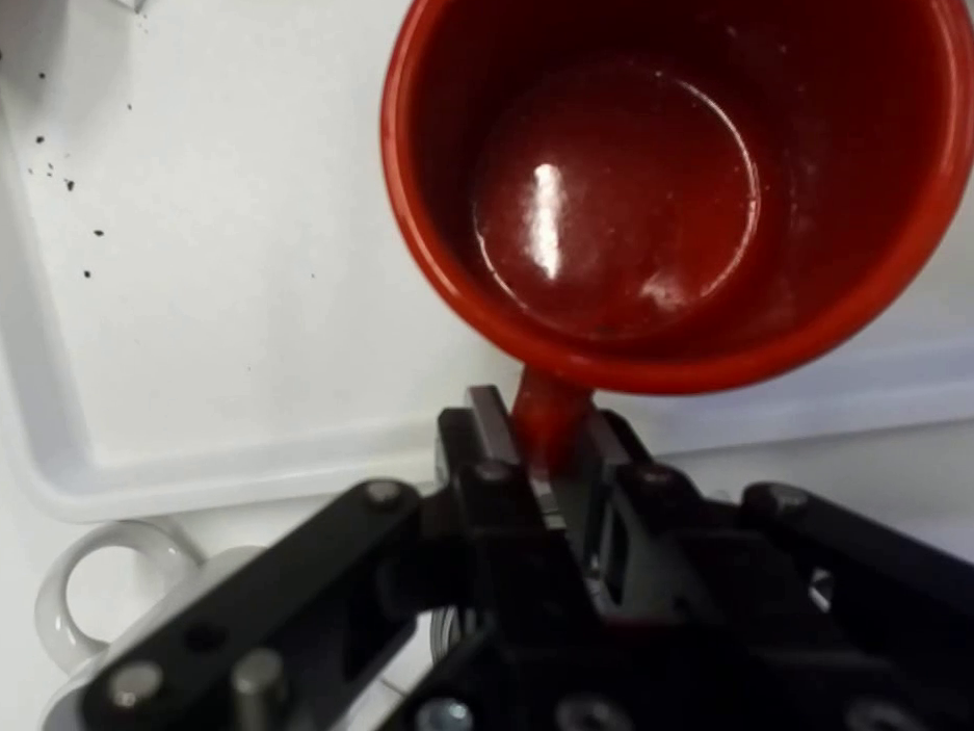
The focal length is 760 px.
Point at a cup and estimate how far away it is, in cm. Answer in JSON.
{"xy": [679, 202], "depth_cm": 17.2}
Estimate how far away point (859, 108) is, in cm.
13.6
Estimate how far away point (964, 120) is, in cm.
11.4
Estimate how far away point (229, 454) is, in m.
0.31
